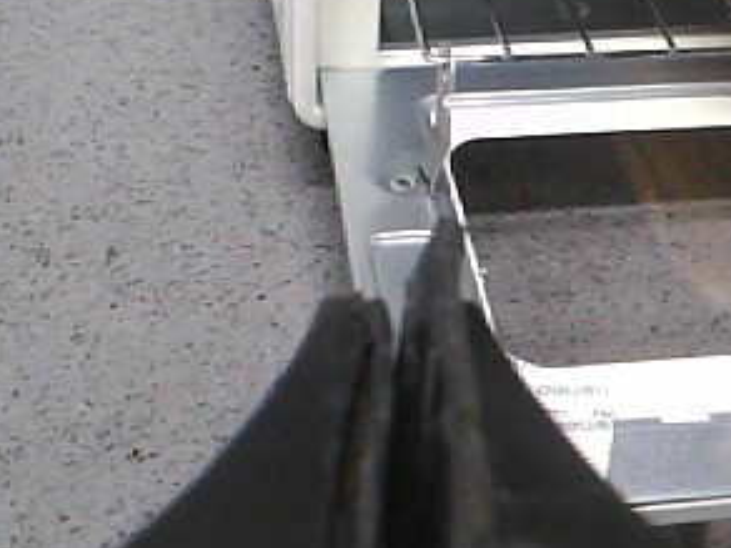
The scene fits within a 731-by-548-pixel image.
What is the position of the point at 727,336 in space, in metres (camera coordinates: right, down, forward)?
(0.101, 0.017, 0.344)

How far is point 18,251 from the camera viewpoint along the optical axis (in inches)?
14.46

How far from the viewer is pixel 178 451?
0.31 m

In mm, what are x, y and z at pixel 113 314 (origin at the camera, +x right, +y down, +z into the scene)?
(-70, 11, 348)

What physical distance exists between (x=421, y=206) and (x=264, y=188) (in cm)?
8.4

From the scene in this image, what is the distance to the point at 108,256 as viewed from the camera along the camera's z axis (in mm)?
366

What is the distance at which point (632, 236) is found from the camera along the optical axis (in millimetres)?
376

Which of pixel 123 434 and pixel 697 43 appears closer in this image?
pixel 123 434

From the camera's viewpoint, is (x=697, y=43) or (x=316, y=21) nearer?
(x=316, y=21)

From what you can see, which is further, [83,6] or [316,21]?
[83,6]

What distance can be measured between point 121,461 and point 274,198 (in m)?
0.11

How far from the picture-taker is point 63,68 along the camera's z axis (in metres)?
0.44

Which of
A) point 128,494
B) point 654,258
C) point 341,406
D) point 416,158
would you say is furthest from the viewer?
point 654,258

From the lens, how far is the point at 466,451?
89mm

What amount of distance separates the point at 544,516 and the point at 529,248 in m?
0.29

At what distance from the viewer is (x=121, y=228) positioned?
376 mm

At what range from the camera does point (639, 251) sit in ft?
1.22

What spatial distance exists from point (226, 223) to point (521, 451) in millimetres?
294

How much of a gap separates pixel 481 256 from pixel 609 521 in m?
0.29

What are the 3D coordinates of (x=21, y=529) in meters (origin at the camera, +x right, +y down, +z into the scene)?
(-0.078, 0.057, 0.296)

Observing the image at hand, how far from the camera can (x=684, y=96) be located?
0.37m

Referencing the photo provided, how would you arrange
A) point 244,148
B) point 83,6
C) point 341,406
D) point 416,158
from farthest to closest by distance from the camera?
point 83,6, point 244,148, point 416,158, point 341,406

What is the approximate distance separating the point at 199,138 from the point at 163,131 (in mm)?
13
